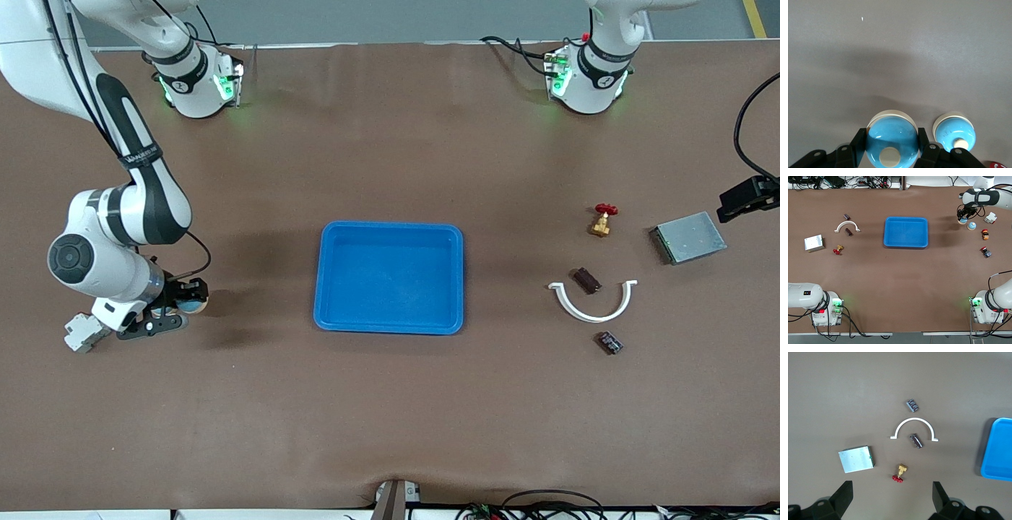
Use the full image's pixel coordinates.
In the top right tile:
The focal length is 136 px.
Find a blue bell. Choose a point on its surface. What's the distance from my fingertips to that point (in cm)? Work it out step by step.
Where the fingertips would meet: pixel (891, 133), depth ≈ 16.4 cm
Blue bell: pixel (892, 140), depth ≈ 12.7 cm
Forward = object depth - fingertip depth = 12.7 - 16.4 = -3.7 cm
Right of the fingertips ≈ 0.3 cm
Down from the fingertips ≈ -0.7 cm
Straight-line distance = sqrt(forward^2 + right^2 + down^2) = sqrt((-3.7)^2 + 0.3^2 + (-0.7)^2) = 3.8 cm
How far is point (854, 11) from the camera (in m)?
0.198
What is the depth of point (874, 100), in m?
0.224
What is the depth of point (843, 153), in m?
0.106
